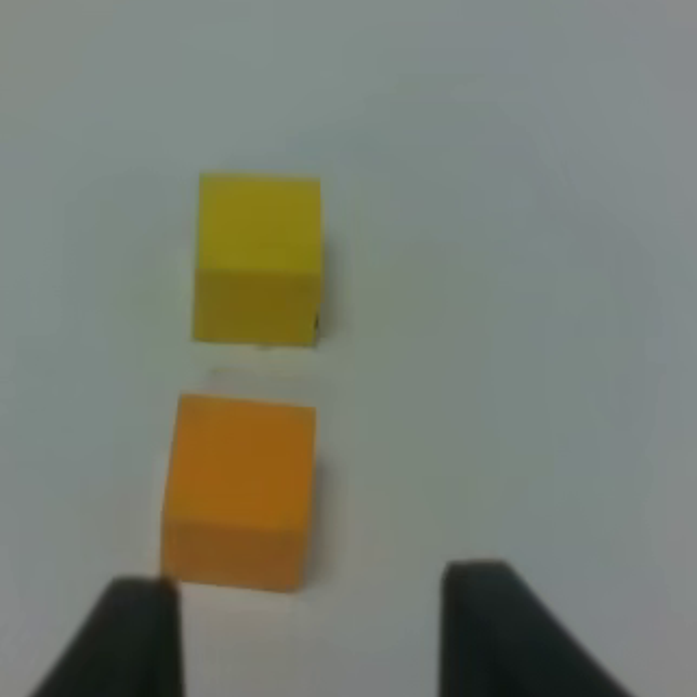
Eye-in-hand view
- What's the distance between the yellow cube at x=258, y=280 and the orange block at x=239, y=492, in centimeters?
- 7.9 centimeters
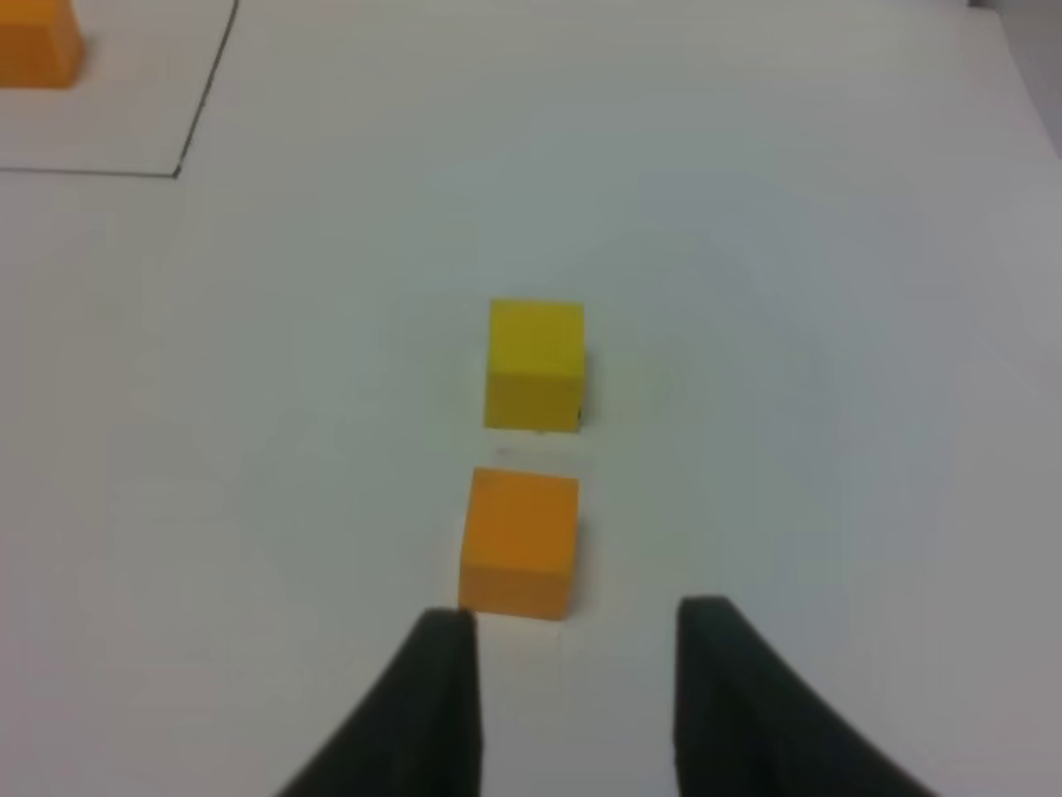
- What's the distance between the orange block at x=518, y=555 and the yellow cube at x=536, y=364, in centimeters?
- 8.9 centimeters
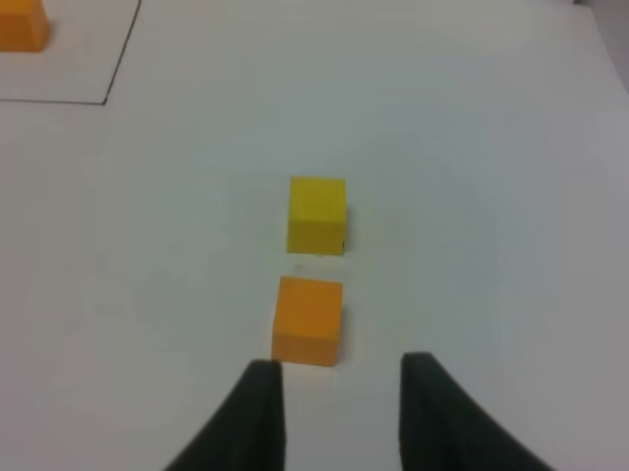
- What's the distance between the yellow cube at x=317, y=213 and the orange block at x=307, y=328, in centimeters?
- 9.1 centimeters
